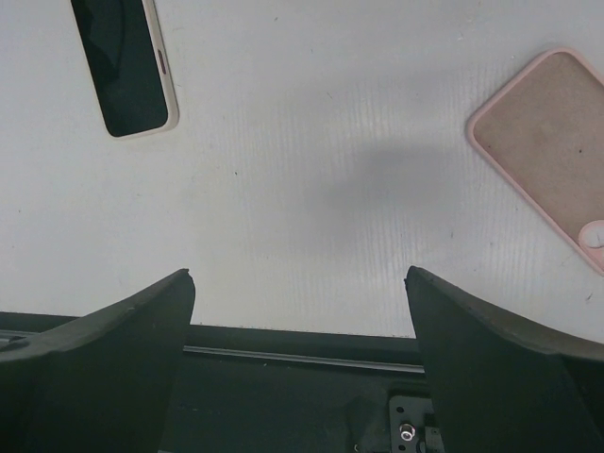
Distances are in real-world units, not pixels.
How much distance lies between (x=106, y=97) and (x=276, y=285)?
0.22 m

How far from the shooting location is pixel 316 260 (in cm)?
31.1

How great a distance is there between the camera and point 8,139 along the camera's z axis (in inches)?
14.85

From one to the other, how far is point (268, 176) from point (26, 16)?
0.888ft

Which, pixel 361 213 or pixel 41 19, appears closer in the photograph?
pixel 361 213

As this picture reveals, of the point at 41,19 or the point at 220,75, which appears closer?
the point at 220,75

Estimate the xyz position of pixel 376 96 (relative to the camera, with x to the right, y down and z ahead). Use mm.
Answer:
(53, -97, 264)

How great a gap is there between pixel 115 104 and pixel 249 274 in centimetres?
19.0

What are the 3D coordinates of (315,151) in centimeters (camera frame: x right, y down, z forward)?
(1.0, -6.2, 28.7)

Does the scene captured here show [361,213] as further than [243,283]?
No

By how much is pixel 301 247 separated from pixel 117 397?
0.23 metres

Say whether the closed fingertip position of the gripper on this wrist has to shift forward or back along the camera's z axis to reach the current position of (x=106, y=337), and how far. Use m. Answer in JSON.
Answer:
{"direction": "back", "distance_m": 0.067}

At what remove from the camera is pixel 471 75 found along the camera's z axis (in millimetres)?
243

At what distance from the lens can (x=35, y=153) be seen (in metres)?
0.37

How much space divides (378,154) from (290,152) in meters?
0.07

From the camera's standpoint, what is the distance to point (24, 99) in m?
0.36

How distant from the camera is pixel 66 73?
33.6 cm

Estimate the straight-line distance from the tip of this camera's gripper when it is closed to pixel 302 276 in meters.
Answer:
0.17

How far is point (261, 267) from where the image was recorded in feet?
1.08

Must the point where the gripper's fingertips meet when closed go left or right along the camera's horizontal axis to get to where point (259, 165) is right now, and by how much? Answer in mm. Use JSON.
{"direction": "left", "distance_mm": 35}

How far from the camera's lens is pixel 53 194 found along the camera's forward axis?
1.242 feet

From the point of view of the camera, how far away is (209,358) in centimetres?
37.2

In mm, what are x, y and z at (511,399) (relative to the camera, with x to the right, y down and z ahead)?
(42, 34, 74)

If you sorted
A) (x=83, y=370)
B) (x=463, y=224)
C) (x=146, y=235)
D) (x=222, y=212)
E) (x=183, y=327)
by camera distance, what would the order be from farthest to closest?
1. (x=146, y=235)
2. (x=222, y=212)
3. (x=463, y=224)
4. (x=183, y=327)
5. (x=83, y=370)

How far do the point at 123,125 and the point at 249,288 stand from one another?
0.601 feet

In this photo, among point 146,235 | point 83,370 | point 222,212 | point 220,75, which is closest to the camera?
point 83,370

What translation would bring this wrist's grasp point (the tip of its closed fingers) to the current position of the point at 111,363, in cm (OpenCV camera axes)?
(-4.3, 1.3, -6.5)
